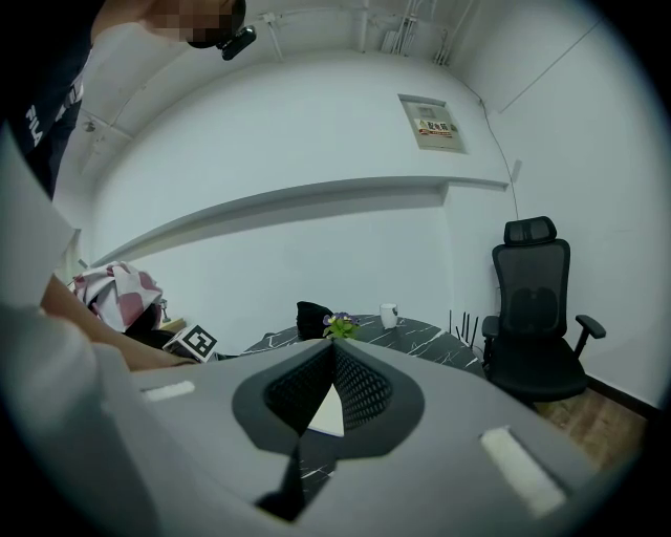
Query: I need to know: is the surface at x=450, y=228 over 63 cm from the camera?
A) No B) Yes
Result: B)
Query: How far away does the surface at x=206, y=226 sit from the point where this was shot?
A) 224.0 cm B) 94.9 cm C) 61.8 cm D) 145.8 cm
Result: B)
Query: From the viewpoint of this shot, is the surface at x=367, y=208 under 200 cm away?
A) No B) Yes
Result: B)
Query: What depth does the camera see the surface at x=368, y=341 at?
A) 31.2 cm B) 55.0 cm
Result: B)
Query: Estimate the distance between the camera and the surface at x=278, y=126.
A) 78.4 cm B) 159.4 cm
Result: A)
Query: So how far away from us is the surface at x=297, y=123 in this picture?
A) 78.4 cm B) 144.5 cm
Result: A)
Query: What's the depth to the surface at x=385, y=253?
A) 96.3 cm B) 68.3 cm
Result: A)
